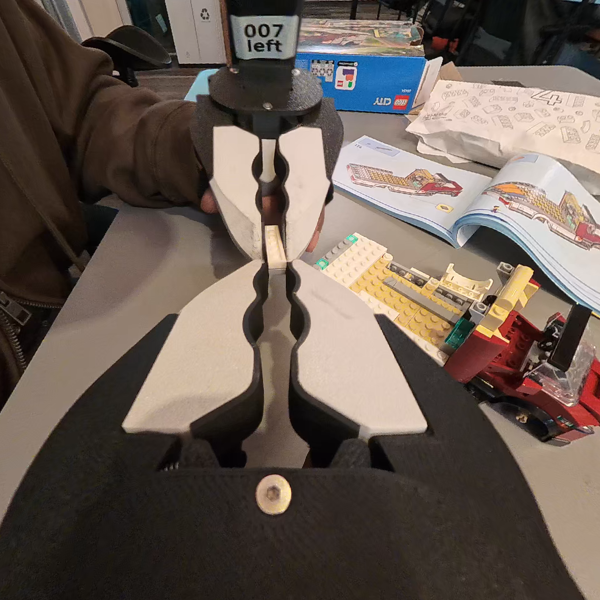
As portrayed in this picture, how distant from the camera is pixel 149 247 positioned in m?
0.280

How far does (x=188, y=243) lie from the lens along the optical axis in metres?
0.286

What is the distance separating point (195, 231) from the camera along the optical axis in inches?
11.67

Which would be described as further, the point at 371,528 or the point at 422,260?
the point at 422,260

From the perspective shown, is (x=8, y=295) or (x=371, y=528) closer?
(x=371, y=528)

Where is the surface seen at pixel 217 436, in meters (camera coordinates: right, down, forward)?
(-0.019, 0.030, 0.069)

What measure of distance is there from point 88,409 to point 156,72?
4120 millimetres

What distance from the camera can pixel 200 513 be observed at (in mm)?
49

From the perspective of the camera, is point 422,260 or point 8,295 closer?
point 8,295

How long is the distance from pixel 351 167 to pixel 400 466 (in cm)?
37.1

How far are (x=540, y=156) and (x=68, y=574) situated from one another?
421mm

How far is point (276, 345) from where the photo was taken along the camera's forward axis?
0.739 ft

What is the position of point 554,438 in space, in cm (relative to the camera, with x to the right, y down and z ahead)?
(14.4, 7.7, 18.9)

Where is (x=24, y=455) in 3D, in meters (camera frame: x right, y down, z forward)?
(-0.162, 0.090, 0.174)

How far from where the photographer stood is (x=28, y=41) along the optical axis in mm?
230

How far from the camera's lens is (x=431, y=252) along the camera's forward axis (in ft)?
0.955

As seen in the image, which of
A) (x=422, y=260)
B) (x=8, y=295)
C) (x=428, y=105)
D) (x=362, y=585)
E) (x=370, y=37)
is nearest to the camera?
(x=362, y=585)

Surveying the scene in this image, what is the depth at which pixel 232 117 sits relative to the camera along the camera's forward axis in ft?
0.584

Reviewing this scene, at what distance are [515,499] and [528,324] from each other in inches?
7.16

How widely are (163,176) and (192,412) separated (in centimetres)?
26.7

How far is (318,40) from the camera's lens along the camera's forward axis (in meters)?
0.449

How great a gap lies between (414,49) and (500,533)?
55.8cm

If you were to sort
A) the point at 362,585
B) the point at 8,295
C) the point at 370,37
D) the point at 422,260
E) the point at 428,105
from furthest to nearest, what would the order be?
the point at 370,37 → the point at 428,105 → the point at 422,260 → the point at 8,295 → the point at 362,585
